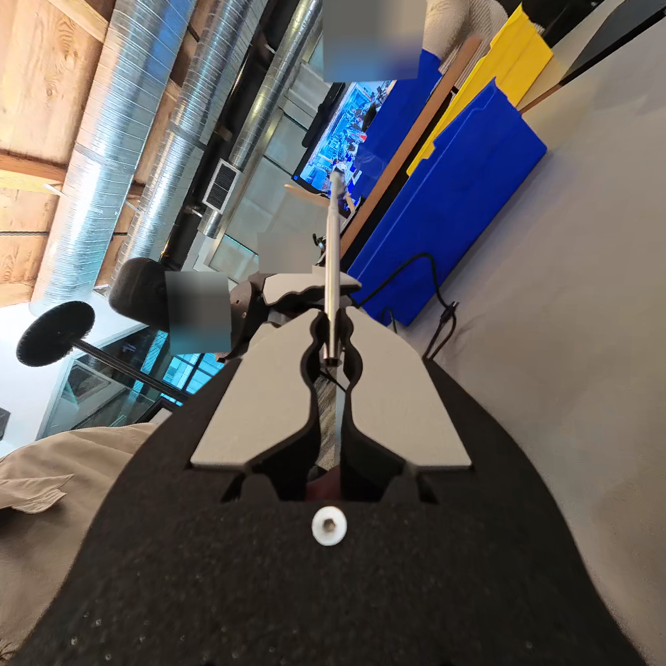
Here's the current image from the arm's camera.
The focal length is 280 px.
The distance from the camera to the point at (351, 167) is 140.4 inches.
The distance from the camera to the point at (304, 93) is 167.1 inches.
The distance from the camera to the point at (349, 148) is 139.8 inches.
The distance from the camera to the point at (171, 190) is 122.2 inches.
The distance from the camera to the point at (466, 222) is 13.9 inches.
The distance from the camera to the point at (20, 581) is 9.9 inches.
